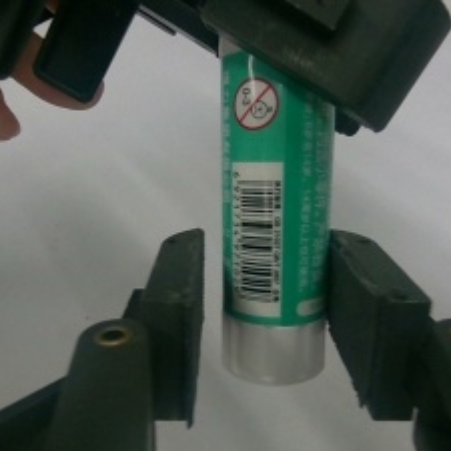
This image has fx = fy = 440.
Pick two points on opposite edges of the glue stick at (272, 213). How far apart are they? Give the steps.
Actual size ≈ 2.2 cm
Endpoints: (222, 213), (326, 213)
Size in pixels = 326 − 222 = 104 px
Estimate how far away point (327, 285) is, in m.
0.096
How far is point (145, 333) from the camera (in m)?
0.071
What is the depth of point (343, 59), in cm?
7.0
